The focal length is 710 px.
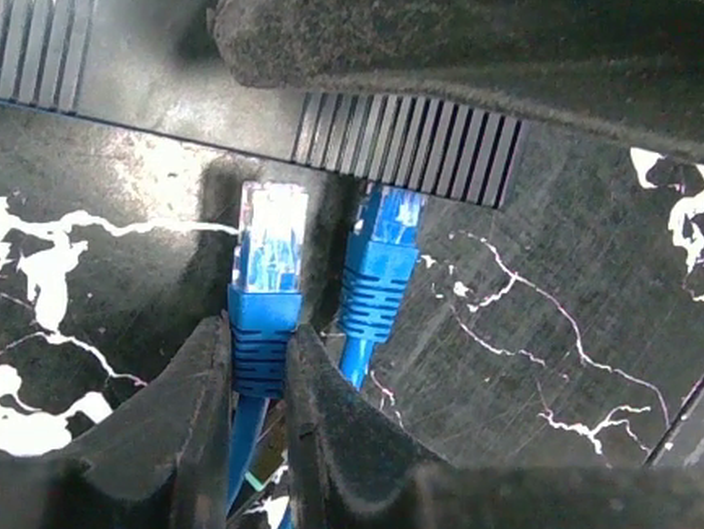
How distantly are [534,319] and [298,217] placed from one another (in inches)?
3.58

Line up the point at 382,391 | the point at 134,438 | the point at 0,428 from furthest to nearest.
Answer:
the point at 382,391
the point at 0,428
the point at 134,438

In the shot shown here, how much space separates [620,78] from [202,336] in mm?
83

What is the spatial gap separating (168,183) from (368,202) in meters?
0.042

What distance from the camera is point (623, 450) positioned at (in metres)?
0.233

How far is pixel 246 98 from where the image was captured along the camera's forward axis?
119 millimetres

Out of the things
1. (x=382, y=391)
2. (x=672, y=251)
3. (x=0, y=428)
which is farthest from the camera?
(x=672, y=251)

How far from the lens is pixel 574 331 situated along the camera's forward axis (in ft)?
0.687

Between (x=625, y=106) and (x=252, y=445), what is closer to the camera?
(x=625, y=106)

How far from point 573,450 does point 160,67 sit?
17.2 cm

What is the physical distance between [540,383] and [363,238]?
8.7cm

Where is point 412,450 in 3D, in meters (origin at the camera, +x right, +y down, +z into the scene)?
(0.007, 0.022, 0.085)

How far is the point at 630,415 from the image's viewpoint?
23.1cm

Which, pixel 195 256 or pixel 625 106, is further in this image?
pixel 195 256

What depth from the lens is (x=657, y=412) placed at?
237 millimetres

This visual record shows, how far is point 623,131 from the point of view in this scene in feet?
0.276

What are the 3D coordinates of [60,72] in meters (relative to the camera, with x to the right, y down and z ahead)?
(-0.045, -0.030, 0.104)

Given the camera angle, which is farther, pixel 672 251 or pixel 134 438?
pixel 672 251

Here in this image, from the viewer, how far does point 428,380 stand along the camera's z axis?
0.188 m

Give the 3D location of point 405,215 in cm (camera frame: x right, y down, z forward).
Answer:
(1.1, -1.0, 15.0)

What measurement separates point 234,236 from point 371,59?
0.239ft

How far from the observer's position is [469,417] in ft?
0.651

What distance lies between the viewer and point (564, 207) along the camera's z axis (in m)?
0.196
